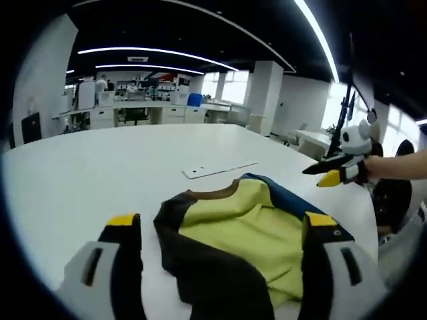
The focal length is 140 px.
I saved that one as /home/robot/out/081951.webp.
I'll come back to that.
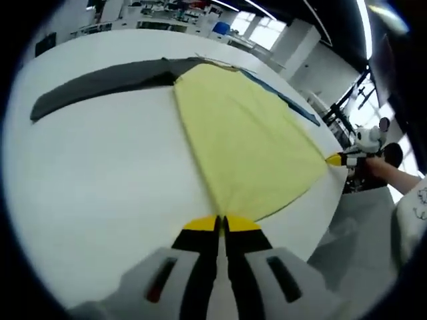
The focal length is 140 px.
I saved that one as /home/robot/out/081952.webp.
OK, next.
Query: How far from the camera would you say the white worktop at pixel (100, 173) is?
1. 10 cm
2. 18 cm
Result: 1
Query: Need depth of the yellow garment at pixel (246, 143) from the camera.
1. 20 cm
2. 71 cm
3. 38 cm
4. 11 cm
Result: 1
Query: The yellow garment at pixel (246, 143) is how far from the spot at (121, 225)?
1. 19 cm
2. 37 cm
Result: 1
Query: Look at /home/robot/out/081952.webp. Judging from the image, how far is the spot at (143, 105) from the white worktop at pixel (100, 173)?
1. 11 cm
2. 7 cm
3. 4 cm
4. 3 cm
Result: 1
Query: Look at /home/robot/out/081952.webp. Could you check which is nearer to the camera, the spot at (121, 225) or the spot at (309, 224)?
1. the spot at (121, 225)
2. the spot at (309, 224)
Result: 1
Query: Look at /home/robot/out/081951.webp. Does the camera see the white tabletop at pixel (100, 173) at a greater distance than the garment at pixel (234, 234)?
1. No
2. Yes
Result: 2
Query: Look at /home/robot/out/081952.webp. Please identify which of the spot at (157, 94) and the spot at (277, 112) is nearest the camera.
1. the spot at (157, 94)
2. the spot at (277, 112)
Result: 1
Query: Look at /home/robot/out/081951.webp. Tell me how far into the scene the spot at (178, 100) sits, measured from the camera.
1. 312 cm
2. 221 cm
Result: 2
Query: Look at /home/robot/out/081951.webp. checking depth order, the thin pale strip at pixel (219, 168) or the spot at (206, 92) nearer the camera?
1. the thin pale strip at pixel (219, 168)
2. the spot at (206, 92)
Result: 1
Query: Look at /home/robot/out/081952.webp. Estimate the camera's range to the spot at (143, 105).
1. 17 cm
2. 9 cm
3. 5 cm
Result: 1
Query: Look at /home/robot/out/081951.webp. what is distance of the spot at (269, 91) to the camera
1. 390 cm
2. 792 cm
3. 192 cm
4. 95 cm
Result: 1
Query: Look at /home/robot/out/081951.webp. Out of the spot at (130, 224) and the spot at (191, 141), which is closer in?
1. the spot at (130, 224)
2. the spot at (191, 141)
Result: 1
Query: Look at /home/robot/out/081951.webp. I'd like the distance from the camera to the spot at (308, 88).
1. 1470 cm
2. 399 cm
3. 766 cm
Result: 2
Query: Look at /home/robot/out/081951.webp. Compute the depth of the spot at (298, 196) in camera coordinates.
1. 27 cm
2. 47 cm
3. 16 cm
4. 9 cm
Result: 1
